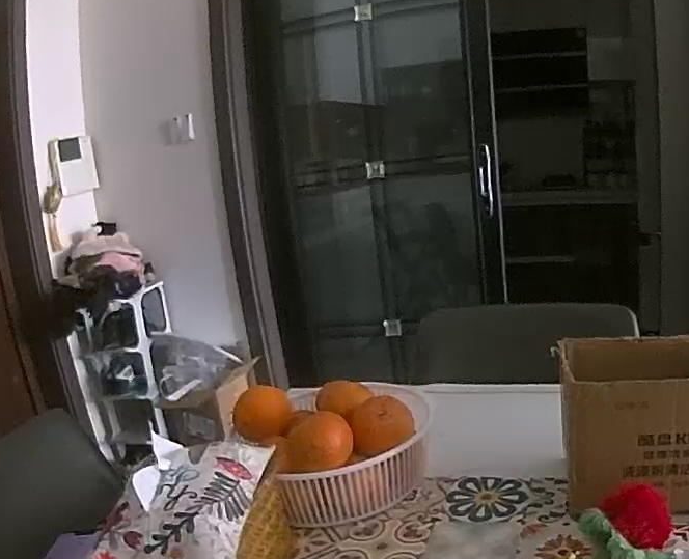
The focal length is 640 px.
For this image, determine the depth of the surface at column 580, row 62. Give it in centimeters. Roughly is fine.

184 cm

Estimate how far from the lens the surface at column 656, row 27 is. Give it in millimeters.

1684 mm

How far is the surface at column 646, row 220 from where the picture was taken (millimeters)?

1822 mm

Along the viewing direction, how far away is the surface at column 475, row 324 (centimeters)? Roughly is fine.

103 cm

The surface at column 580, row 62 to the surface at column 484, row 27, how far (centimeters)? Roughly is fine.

34 cm

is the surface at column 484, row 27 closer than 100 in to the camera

Yes

